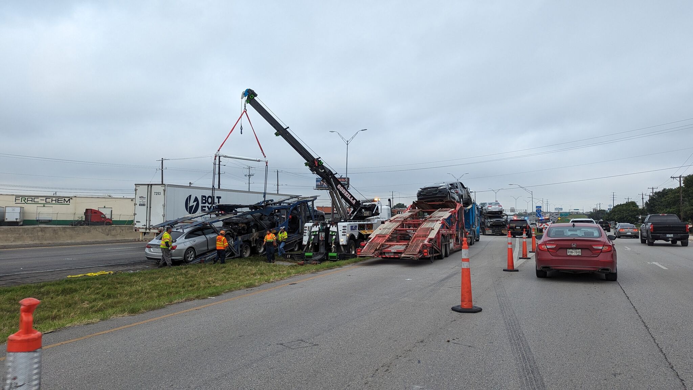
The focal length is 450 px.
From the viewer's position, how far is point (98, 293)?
10.3 metres

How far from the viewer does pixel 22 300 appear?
8.75ft

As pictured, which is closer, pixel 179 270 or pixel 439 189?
pixel 179 270

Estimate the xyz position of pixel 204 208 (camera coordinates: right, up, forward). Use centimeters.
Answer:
(-845, -79, 2684)

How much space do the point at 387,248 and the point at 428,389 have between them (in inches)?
436

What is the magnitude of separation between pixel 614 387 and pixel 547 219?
164 feet

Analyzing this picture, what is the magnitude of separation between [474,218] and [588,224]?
14.4m

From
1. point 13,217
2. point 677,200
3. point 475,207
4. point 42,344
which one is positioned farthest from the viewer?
point 677,200

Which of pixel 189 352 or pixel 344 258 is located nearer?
pixel 189 352

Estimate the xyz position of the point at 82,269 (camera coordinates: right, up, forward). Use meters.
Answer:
(-8.54, -2.42, 14.62)

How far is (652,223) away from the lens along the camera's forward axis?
25.2 meters

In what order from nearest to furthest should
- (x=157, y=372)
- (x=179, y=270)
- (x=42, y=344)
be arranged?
(x=157, y=372), (x=42, y=344), (x=179, y=270)

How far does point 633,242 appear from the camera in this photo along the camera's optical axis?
2961 centimetres

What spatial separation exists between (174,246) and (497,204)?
35.1m

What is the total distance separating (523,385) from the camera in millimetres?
4227

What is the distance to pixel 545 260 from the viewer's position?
10391mm

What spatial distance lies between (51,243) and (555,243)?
27.3 meters

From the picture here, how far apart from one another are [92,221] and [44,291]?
146 ft

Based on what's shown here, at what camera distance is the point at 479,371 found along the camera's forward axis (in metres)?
4.57

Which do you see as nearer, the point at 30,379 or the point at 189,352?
the point at 30,379

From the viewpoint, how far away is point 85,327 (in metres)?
6.55

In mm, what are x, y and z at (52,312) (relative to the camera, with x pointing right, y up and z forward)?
(-5421, -2160, 8328)

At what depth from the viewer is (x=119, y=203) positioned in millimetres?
58812
